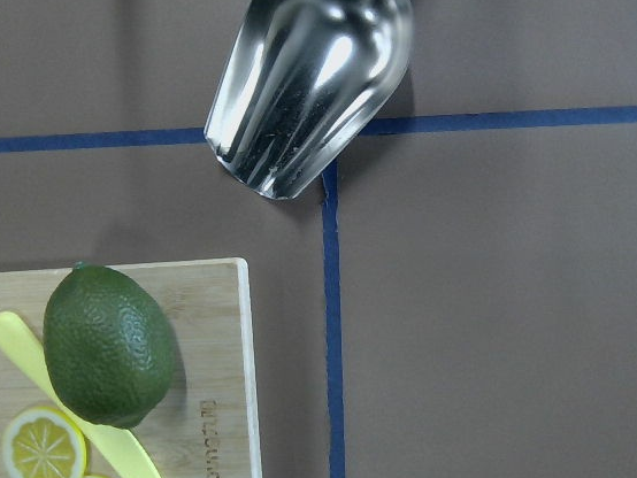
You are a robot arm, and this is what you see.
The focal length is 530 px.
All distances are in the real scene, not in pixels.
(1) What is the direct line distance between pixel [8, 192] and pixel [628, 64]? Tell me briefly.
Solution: approx 406 mm
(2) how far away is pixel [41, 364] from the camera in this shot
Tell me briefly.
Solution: Approximately 339 mm.
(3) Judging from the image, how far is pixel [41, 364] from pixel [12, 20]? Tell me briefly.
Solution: Best guess: 232 mm.
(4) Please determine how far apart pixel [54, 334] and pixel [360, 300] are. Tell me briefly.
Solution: About 175 mm.
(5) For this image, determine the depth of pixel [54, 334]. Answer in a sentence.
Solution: The depth is 282 mm.
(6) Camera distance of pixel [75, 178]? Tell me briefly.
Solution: Maybe 356 mm.
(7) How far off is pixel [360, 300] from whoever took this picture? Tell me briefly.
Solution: 338 mm, roughly.
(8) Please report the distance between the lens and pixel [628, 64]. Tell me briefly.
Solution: About 317 mm from the camera.
